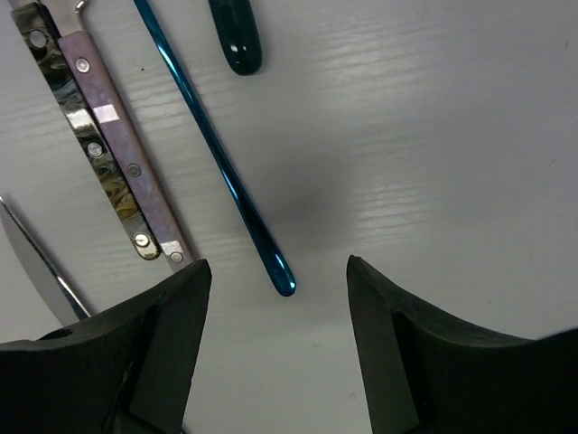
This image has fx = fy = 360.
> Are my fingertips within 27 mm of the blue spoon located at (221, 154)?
No
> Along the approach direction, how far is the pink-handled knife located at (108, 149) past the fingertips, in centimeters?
4.6
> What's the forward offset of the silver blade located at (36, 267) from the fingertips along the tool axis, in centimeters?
2.0
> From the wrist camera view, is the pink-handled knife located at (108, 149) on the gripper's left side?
Yes
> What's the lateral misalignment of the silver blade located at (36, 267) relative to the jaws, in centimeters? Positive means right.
-12.9
